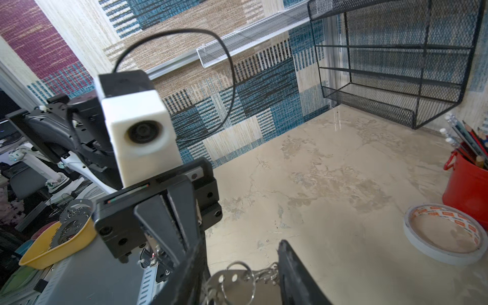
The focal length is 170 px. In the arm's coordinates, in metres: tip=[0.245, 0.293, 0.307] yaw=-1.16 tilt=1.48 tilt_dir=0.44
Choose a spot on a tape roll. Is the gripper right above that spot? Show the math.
Tape roll: at (443, 211)
Going straight down, the gripper lands at: (254, 272)
Gap right in the image ~ 0.291 m
Gap up in the image ~ 0.150 m
Image right, in the arm's axes = (cos(yaw), sin(yaw)) = (cos(-1.16), sin(-1.16)) = (0.399, -0.917)
Image up, in the arm's axes = (-sin(yaw), cos(yaw)) = (0.917, 0.399)
Move = gap right * image right + gap up * image up = 0.291 * (0.399, -0.917) + 0.150 * (0.917, 0.399) = (0.254, -0.207) m
Goal = tip + move = (0.245, 0.293) + (0.254, -0.207) = (0.499, 0.086) m
Distance to move = sqrt(0.254**2 + (-0.207)**2) = 0.328 m
Lined up (within 0.02 m)? 0.328 >= 0.02, so no
